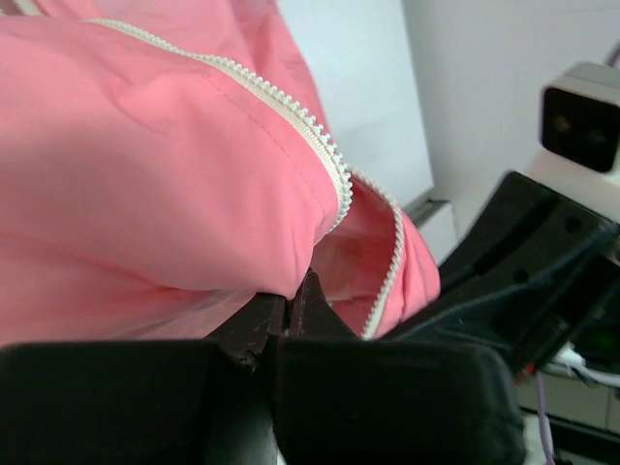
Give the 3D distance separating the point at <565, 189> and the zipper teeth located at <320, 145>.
roughly 5.8 inches

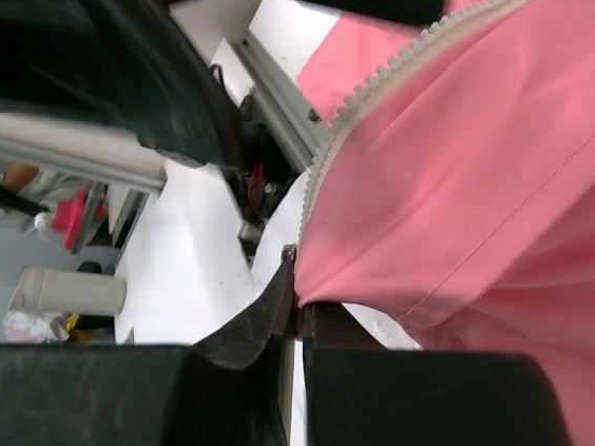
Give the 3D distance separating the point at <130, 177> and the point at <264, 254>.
roughly 17.4 inches

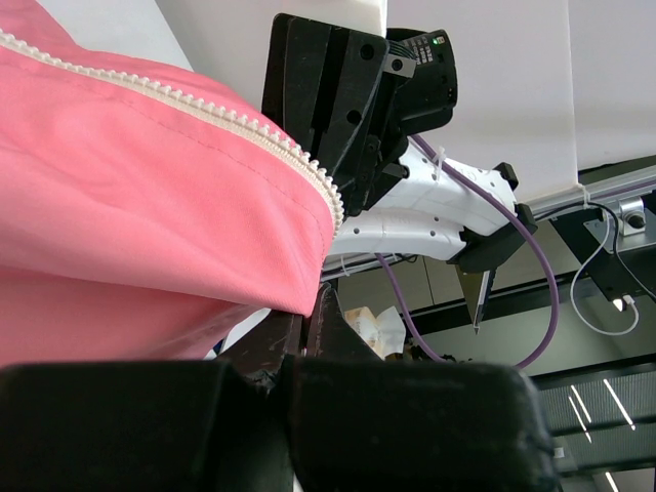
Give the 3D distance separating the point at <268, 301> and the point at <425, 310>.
roughly 148.1 inches

